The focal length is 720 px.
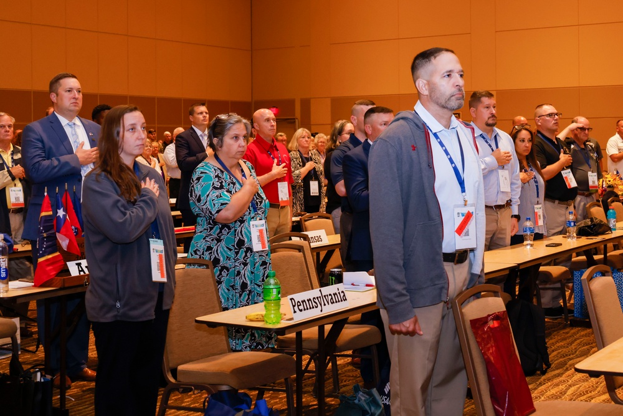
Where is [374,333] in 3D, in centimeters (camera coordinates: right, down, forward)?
(36, 71, 405)

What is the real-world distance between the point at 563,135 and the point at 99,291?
20.3 feet

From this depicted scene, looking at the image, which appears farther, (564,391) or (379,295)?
(564,391)

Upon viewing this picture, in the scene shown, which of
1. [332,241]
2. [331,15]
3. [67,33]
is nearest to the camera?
[332,241]

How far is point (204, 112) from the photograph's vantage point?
6.55m

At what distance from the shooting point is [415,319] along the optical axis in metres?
2.59

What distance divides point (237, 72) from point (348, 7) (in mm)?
2937

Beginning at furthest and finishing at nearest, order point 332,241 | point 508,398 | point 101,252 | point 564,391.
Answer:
1. point 332,241
2. point 564,391
3. point 101,252
4. point 508,398

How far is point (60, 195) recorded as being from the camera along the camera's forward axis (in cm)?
438

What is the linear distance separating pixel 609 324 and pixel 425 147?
3.53ft

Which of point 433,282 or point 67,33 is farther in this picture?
point 67,33

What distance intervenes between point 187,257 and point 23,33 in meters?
9.91

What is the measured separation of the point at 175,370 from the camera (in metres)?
3.76

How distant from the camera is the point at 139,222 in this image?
290cm

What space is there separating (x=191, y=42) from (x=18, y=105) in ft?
13.7

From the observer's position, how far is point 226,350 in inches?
143

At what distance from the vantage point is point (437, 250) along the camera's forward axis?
8.55 ft

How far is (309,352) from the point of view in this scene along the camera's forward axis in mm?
3963

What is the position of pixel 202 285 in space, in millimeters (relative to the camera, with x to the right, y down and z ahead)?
(-549, 390, 3611)

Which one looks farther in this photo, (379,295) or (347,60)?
(347,60)

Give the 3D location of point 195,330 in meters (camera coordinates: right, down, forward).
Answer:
(-0.57, 0.60, 3.52)

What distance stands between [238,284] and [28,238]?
1.41 meters

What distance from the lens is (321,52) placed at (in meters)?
15.6
